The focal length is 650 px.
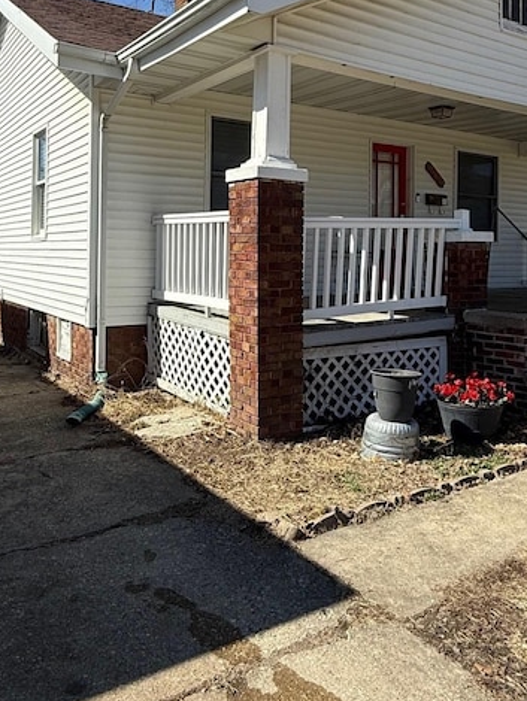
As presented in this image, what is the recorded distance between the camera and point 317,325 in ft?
20.9

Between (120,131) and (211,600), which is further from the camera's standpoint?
(120,131)

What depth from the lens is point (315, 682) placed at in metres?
2.71

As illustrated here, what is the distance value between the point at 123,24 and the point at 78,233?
127 inches

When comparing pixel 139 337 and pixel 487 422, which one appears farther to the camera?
pixel 139 337

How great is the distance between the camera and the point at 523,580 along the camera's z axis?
11.4ft

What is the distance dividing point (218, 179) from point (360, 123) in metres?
2.46

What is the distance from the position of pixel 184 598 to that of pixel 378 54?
485cm

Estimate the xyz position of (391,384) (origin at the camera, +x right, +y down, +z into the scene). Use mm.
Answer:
(1008, 240, 5186)

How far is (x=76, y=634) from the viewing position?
3.06 m

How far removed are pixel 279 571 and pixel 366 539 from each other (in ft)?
2.13

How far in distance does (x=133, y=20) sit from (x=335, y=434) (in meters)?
6.82

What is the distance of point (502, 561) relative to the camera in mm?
3684

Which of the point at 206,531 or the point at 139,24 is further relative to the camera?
the point at 139,24

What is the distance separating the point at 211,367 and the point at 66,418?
1492 millimetres

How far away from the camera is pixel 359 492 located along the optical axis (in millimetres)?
4618

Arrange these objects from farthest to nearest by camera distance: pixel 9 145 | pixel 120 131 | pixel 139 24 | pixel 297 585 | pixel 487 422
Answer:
1. pixel 9 145
2. pixel 139 24
3. pixel 120 131
4. pixel 487 422
5. pixel 297 585

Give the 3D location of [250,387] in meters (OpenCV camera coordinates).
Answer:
(-0.11, 0.28, 5.54)

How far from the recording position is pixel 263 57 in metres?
5.21

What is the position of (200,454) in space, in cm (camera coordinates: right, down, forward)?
(-50, 79, 539)

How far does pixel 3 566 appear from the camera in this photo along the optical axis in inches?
146

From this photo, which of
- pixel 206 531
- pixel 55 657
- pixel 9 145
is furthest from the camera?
pixel 9 145

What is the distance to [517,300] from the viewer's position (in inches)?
340
